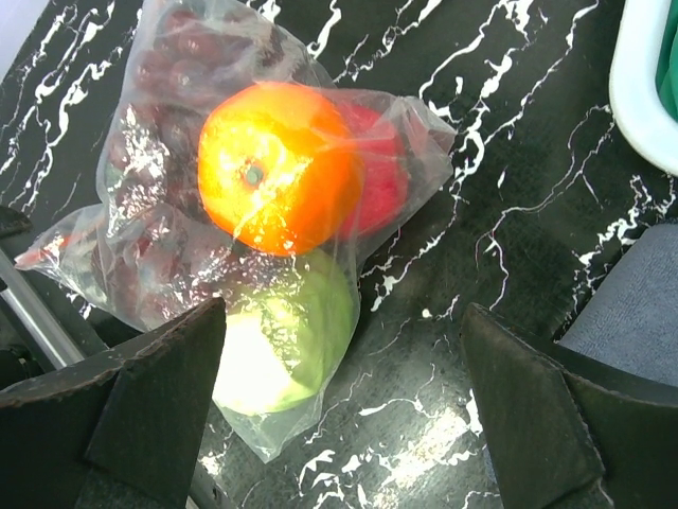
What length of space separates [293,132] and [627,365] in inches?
7.74

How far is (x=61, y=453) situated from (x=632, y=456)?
0.087 metres

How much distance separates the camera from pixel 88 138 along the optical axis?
375 millimetres

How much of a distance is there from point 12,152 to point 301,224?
1.322 ft

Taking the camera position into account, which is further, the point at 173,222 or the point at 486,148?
the point at 486,148

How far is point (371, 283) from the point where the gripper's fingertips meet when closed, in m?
0.131

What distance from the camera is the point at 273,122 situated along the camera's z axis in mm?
161

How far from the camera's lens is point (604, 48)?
0.800ft

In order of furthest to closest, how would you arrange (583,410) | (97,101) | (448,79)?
(97,101) > (448,79) > (583,410)

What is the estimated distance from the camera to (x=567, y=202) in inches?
9.58

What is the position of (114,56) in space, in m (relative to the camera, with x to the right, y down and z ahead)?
(-0.208, -0.184, 0.374)

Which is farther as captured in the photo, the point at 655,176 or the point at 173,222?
the point at 655,176

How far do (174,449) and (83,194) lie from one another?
343 mm

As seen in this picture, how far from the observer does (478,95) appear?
265mm

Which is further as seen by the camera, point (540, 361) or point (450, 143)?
point (450, 143)

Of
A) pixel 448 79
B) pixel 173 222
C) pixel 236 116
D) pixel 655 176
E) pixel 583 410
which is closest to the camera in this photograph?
pixel 583 410

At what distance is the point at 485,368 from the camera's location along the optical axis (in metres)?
0.123

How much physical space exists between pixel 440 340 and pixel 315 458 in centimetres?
11.8

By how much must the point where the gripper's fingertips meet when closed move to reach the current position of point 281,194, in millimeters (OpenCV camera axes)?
(-23, -45, 14)

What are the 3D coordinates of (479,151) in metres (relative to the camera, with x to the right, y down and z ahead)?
(0.086, -0.068, 0.262)

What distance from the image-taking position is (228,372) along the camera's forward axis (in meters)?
0.202

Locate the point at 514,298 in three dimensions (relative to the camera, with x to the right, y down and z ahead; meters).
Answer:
(0.103, 0.024, 0.248)

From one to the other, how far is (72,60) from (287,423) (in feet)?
1.310

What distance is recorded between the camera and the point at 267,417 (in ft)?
0.680

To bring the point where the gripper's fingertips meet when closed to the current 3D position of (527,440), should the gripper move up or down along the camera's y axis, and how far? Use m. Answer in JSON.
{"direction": "down", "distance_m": 0.023}

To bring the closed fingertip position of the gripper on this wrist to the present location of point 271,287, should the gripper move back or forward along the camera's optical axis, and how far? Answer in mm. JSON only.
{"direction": "forward", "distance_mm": 45}

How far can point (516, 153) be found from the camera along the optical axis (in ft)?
0.836
